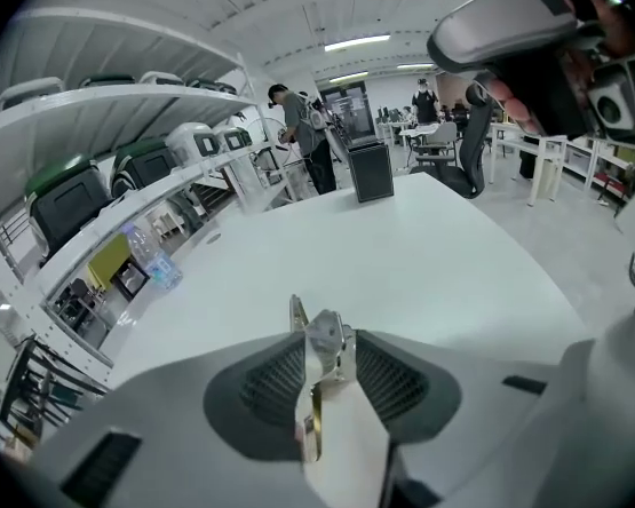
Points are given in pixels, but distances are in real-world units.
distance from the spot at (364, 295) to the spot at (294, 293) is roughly 9.8cm
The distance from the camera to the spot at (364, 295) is 20.1cm.
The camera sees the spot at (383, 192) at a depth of 36.7cm.
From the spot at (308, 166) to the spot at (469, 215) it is 171.4cm.
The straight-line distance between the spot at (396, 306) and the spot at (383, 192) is 28.4cm.
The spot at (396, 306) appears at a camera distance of 17.5cm.
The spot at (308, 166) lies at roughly 168.2cm from the camera.
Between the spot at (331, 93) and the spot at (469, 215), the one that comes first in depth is the spot at (469, 215).
